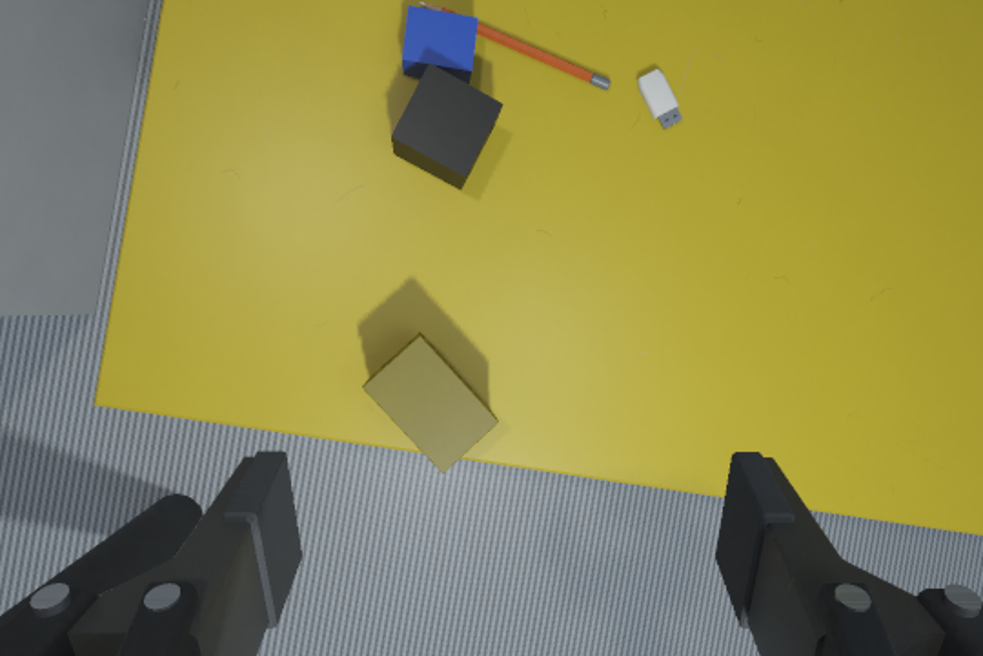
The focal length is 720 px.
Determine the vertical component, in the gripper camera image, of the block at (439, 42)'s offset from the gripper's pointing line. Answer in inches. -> 2.3 inches up relative to the gripper axis.
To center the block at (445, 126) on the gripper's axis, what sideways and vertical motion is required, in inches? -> Move 1.5 inches left and 0.7 inches up to align with the block at (445, 126).
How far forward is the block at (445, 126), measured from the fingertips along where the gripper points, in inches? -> Around 12.2 inches forward.
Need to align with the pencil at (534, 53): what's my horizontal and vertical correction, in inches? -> Adjust 0.6 inches right and 2.0 inches up.
